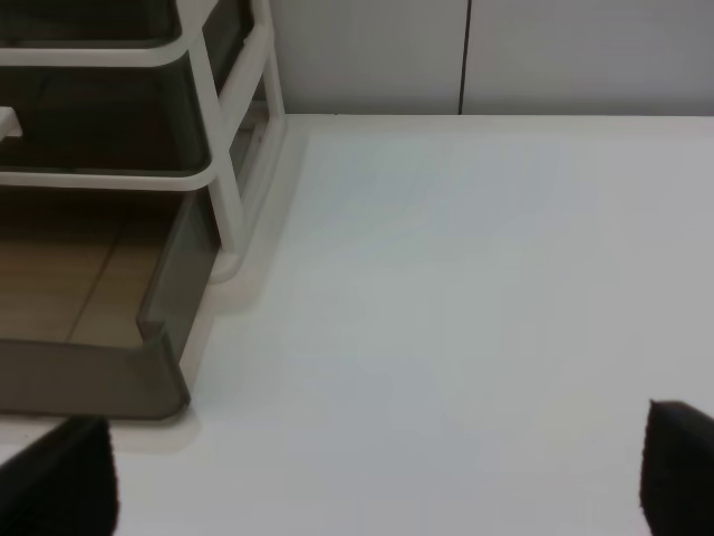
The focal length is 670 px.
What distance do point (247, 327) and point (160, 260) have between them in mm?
101

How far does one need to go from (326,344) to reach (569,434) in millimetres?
172

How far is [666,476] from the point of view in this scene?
0.360 ft

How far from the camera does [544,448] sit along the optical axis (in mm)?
414

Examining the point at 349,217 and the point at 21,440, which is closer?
the point at 21,440

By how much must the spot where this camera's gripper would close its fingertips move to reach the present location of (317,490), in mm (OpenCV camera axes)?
(-27, 99, 283)

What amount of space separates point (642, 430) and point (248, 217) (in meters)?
0.33

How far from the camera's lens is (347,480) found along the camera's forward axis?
40.6cm

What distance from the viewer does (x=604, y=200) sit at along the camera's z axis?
0.57 meters

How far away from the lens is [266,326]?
0.49 meters

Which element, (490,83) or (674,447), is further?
(490,83)

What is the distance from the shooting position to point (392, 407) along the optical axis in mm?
440

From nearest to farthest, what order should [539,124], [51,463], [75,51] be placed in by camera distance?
1. [51,463]
2. [75,51]
3. [539,124]

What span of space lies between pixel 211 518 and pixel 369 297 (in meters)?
0.19

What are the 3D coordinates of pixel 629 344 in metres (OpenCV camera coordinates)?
(0.189, 0.049, 0.466)

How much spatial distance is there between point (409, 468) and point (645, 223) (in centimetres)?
29.4

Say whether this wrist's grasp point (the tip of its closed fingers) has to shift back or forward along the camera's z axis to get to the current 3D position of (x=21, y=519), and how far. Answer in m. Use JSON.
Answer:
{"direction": "back", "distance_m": 0.029}

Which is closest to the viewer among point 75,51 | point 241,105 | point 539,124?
point 75,51

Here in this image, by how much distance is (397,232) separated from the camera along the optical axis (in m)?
0.56

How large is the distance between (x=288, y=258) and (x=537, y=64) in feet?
1.09

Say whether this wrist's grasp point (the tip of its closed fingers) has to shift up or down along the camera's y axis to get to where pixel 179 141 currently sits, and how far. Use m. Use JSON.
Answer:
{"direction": "up", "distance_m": 0.114}

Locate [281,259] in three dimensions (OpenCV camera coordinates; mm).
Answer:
(-59, -11, 543)

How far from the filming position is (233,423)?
43.7 centimetres

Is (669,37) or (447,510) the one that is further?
(669,37)

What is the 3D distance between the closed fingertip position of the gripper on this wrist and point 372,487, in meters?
0.30

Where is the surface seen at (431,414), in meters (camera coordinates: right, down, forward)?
(0.049, 0.092, 0.435)

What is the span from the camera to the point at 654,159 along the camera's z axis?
0.61 m
